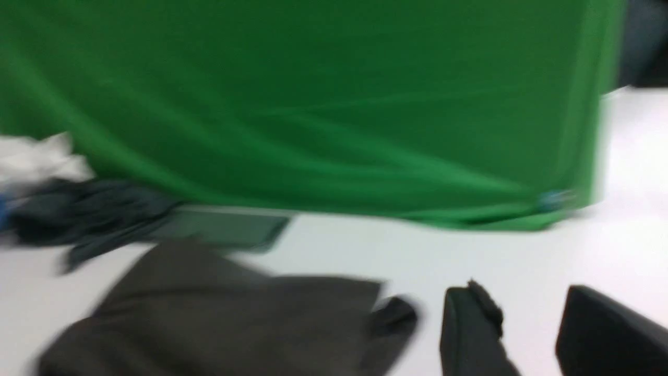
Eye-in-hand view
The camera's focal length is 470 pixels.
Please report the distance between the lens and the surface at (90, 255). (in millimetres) 724 mm
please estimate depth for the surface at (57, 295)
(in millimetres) 665 mm
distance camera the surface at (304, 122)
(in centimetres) 73.7 cm
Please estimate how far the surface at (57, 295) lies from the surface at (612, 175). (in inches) 35.0 in
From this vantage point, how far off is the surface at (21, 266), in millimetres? 745 mm
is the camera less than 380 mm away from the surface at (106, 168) no
